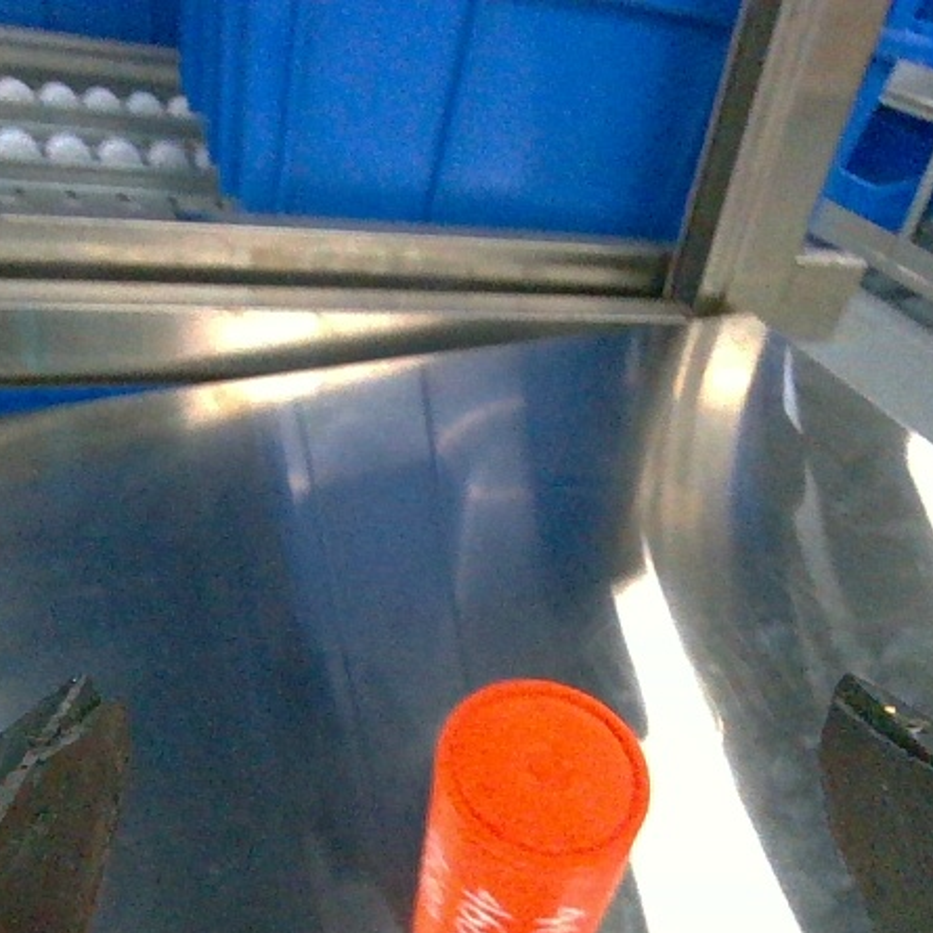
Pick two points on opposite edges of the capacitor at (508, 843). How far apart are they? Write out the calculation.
True size: about 4.7 cm
Opposite edges: (423, 832), (627, 859)
Size in pixels = sqrt((627 - 423)^2 + (859 - 832)^2) = 206 px
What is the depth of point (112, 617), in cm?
33.8
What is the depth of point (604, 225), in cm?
61.0
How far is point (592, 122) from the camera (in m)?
0.557
